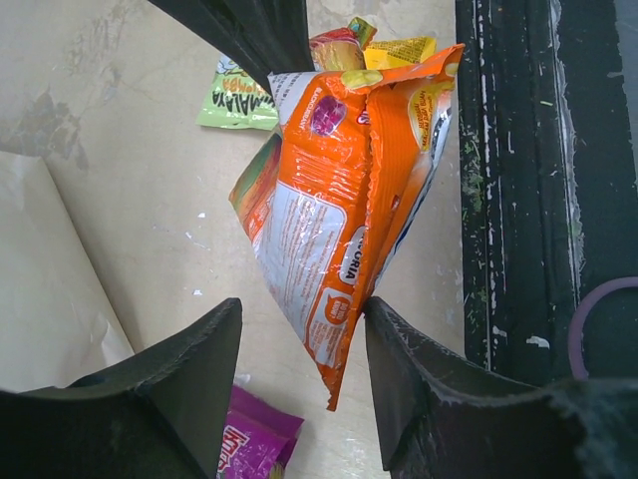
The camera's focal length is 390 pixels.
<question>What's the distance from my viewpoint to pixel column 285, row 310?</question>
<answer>155mm</answer>
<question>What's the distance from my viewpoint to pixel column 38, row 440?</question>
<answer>46mm</answer>
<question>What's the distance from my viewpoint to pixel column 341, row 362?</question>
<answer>142mm</answer>
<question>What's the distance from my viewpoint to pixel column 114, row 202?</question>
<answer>378mm</answer>
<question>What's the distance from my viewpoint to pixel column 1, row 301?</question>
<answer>252mm</answer>
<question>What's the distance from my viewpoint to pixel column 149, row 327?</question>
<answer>343mm</answer>
